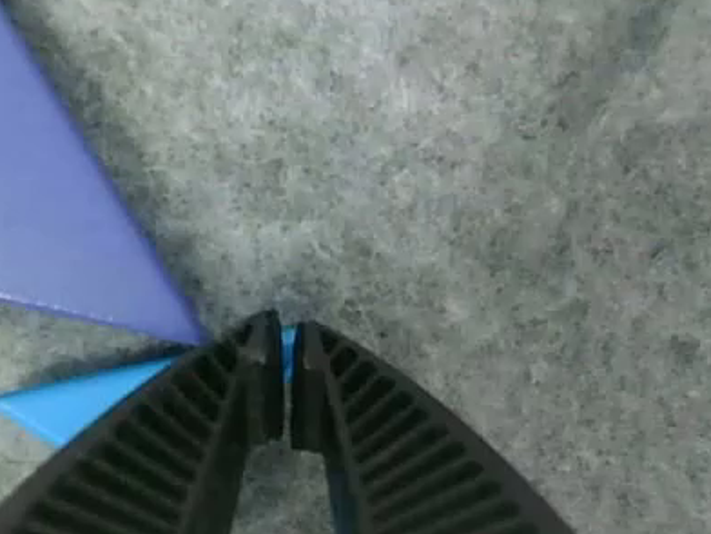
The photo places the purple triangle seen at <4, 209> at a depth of 11.6 cm.
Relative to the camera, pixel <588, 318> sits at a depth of 14.1 cm.
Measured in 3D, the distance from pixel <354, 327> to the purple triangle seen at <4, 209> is 5.6 cm.
